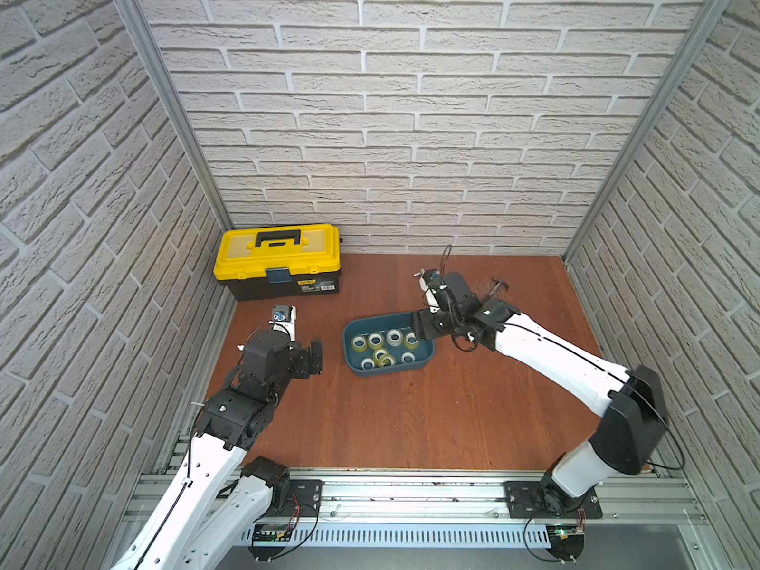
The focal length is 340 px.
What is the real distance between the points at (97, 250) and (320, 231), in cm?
54.8
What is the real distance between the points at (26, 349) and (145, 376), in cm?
28.2
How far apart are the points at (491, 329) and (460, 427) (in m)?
0.41
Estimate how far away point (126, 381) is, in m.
0.73
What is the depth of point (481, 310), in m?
0.60
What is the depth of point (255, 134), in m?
0.93
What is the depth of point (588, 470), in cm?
56.7
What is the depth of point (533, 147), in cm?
96.1
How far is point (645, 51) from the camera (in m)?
0.78
